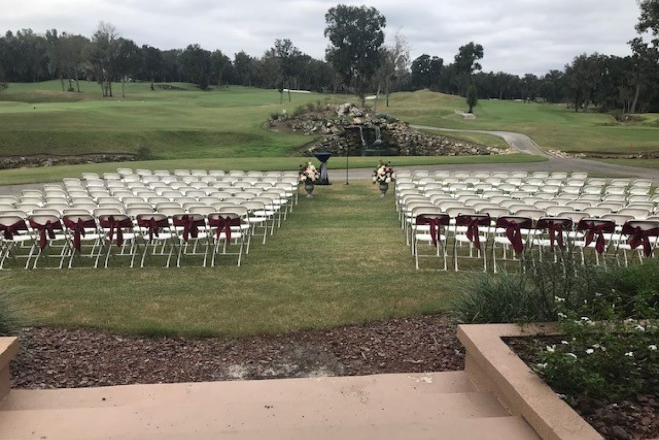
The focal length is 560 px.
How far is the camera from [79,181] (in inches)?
652

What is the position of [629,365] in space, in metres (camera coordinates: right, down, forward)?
(1.98, 0.96, 3.67)

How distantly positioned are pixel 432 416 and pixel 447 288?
448cm

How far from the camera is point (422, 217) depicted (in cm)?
963

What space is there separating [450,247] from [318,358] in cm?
660

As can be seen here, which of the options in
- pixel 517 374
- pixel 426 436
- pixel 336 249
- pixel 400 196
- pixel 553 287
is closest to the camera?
pixel 426 436

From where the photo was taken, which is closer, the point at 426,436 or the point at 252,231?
the point at 426,436

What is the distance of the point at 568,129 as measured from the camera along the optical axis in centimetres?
5416

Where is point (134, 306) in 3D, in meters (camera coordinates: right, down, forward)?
(-2.54, 1.12, 7.23)

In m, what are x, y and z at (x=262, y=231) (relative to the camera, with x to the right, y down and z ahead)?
(-1.64, 0.27, 13.55)

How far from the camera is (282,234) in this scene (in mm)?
12859

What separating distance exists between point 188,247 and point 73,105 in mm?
61642

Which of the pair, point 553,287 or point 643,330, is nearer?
point 643,330

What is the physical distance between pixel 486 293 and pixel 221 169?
2426 cm

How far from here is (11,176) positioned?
2544 cm

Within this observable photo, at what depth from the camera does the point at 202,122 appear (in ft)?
183

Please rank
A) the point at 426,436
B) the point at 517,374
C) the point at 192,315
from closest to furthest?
the point at 426,436, the point at 517,374, the point at 192,315

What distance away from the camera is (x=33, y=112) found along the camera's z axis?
156 feet

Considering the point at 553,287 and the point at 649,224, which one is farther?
the point at 649,224

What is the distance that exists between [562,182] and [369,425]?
15571mm

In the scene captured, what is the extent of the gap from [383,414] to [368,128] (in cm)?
4925

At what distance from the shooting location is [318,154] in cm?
2114

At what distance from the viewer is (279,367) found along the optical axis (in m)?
5.44
